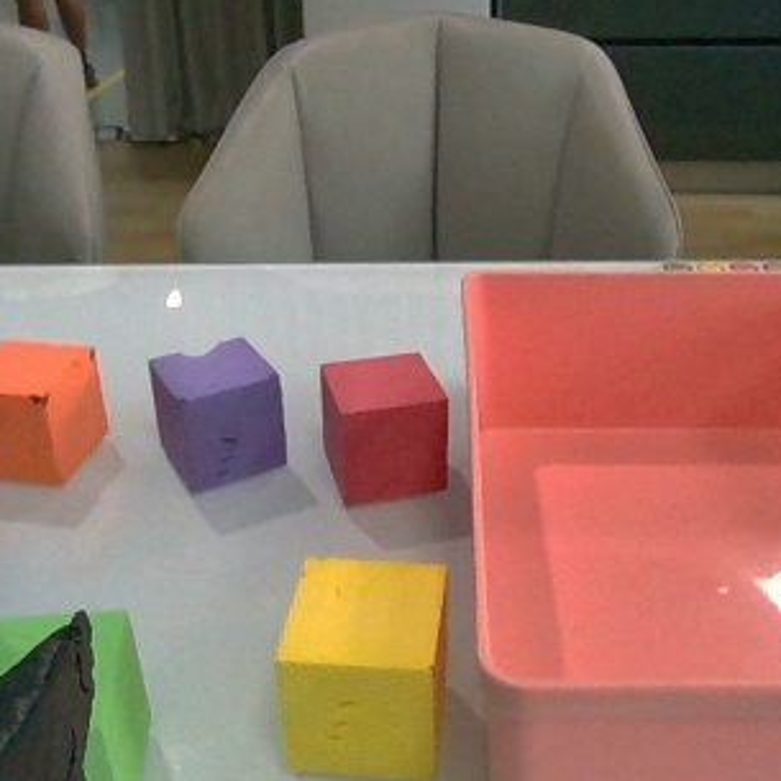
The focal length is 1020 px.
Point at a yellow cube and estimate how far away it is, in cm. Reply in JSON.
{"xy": [364, 641], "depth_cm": 38.3}
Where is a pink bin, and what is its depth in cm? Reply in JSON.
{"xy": [751, 480], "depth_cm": 58.0}
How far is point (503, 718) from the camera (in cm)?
31.7
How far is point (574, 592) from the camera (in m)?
0.50
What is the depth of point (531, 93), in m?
1.02
